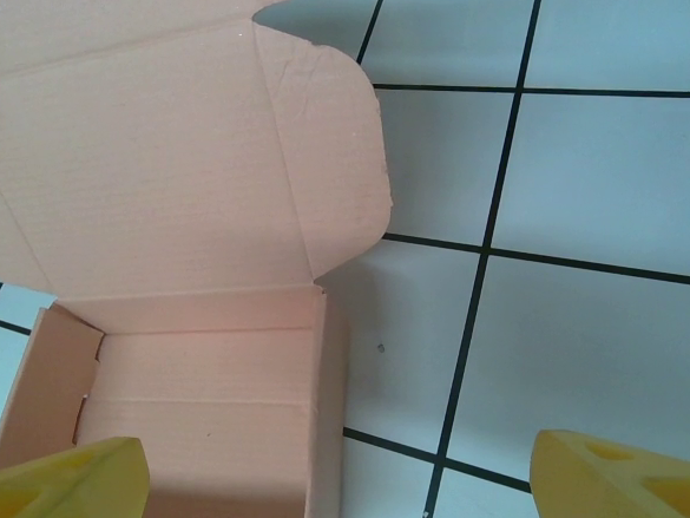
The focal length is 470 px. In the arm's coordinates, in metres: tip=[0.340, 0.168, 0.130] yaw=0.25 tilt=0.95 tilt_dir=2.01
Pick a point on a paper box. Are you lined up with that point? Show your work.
Paper box: at (210, 401)
Going straight down, the gripper lands at: (410, 489)
Offset right in the image ~ -0.096 m
Offset up in the image ~ 0.043 m
Image right, in the arm's axes = (cos(yaw), sin(yaw)) = (cos(0.25), sin(0.25)) = (0.969, 0.247)
Image up, in the arm's axes = (-sin(yaw), cos(yaw)) = (-0.247, 0.969)
Move = offset right * image right + offset up * image up = -0.096 * (0.969, 0.247) + 0.043 * (-0.247, 0.969) = (-0.104, 0.018) m
Target = tip + move = (0.340, 0.168) + (-0.104, 0.018) = (0.236, 0.186) m
Distance to move = sqrt((-0.104)**2 + 0.018**2) = 0.106 m
Lined up (within 0.02 m)? 0.106 >= 0.02, so no
